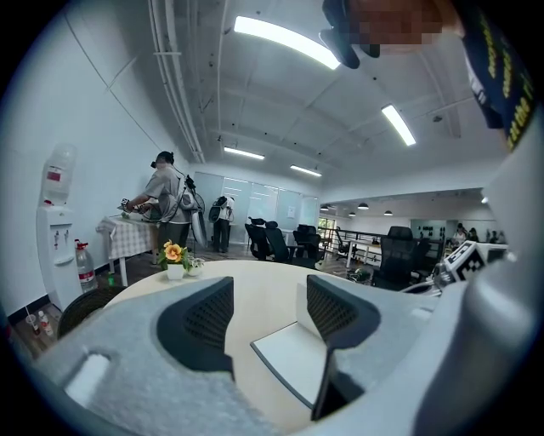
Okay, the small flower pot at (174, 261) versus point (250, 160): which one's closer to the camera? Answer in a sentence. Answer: Out of the small flower pot at (174, 261) and point (250, 160), closest to the camera is the small flower pot at (174, 261).
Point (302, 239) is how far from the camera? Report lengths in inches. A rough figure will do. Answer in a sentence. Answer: From where the picture was taken, point (302, 239) is about 89 in away.
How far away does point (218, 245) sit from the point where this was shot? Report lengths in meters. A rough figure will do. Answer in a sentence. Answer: Point (218, 245) lies at roughly 3.30 m from the camera.
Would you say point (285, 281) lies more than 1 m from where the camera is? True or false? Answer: False
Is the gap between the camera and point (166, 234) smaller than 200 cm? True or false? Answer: True
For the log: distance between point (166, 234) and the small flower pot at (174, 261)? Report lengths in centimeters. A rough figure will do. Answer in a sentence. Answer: A straight line from point (166, 234) to the small flower pot at (174, 261) would be 101 cm long.
